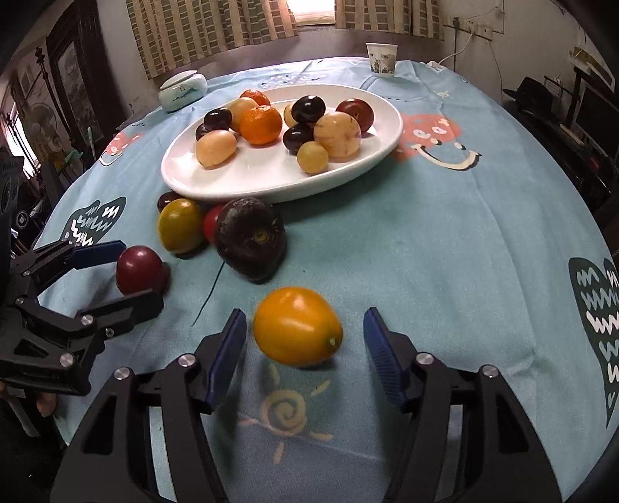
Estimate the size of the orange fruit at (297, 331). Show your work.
Actual size ≈ 4.0 cm
Edge pixels: (268, 293), (322, 362)
Apparent size = √((322 - 268)² + (362 - 293)²) = 88 px
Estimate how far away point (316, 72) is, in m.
0.45
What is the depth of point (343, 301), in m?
0.13
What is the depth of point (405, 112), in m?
0.26
